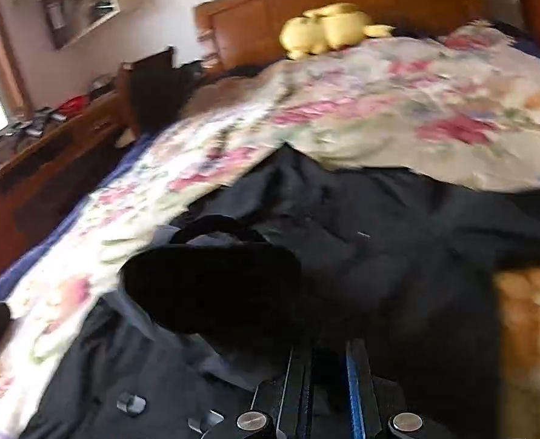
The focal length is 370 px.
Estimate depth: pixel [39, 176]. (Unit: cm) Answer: It's 146.9 centimetres away.
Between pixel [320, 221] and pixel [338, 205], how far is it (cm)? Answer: They're about 2.8 centimetres apart.
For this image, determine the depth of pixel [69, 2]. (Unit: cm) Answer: 178.1 centimetres.
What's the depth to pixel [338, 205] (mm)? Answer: Somewhere near 379 millimetres.
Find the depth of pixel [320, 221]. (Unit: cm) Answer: 36.7 centimetres or so.
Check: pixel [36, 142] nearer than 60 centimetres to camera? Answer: No
